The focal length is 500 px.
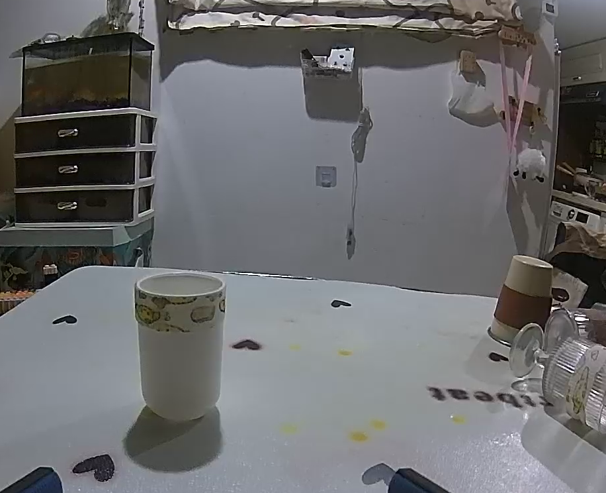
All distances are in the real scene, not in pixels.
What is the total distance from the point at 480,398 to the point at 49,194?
1043 millimetres

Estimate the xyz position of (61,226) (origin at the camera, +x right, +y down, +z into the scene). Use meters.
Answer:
(-0.559, -0.065, 1.063)

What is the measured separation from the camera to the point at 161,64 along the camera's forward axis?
1235 millimetres

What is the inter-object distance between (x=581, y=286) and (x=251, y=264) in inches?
37.50

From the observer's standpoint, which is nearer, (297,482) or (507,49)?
(297,482)

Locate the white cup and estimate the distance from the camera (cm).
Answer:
[180, 347], 31.2 cm

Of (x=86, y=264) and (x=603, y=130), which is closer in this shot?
(x=86, y=264)

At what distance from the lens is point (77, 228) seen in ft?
3.379

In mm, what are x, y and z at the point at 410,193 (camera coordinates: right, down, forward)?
(288, -149, 1303)

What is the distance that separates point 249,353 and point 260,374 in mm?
42

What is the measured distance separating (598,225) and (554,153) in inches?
60.90

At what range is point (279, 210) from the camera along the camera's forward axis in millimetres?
1314

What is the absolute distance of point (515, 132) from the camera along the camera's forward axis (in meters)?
1.243

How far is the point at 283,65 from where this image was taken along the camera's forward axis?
1236mm

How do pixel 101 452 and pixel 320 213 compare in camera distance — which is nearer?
pixel 101 452

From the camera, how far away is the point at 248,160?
1289 mm

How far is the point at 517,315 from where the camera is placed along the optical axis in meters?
0.549

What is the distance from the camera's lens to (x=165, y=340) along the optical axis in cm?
30.9

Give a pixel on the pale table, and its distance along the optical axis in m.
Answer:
[293,470], 0.293 m
